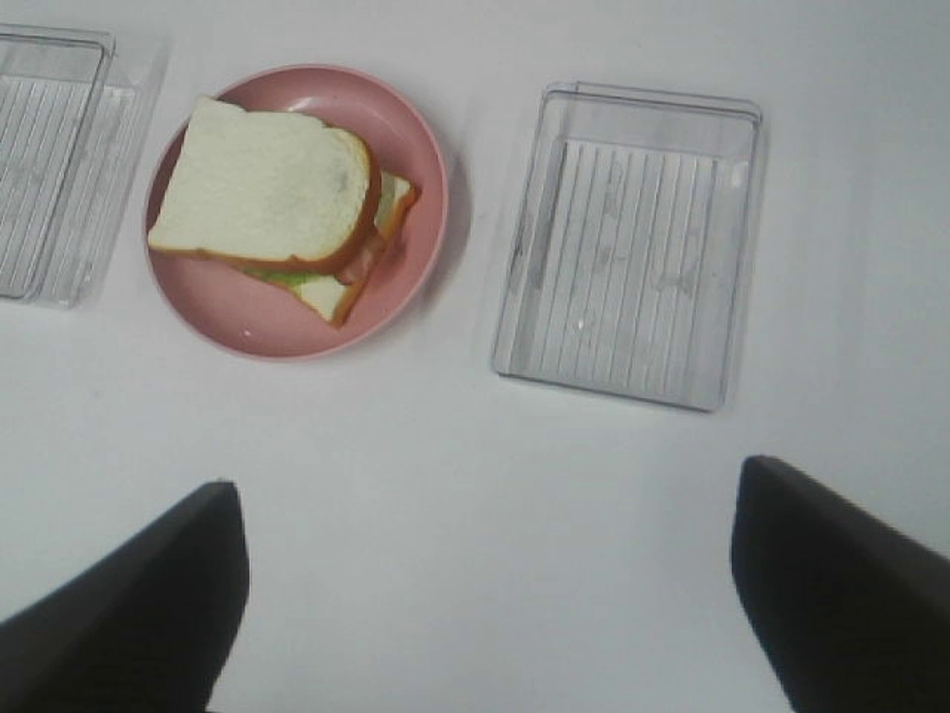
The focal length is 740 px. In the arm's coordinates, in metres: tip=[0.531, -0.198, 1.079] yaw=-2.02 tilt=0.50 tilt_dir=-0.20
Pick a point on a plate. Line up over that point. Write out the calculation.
Plate: pixel (253, 318)
Going straight down, the gripper lands at: (534, 446)
Gap right in the picture: about -0.187 m
Gap up in the picture: about 0.083 m
Picture right, in the arm's axes = (cos(yaw), sin(yaw)) = (cos(-2.02), sin(-2.02)) = (-0.434, -0.901)
Picture up, in the arm's axes = (-sin(yaw), cos(yaw)) = (0.901, -0.434)
Move = gap right * picture right + gap up * picture up = -0.187 * (-0.434, -0.901) + 0.083 * (0.901, -0.434) = (0.156, 0.132) m
New position = tip + move = (0.531, -0.198) + (0.156, 0.132) = (0.687, -0.066) m
Length of the move = sqrt(0.156^2 + 0.132^2) = 0.204 m
Lined up before moving (within 0.02 m)? 0.204 >= 0.02, so no
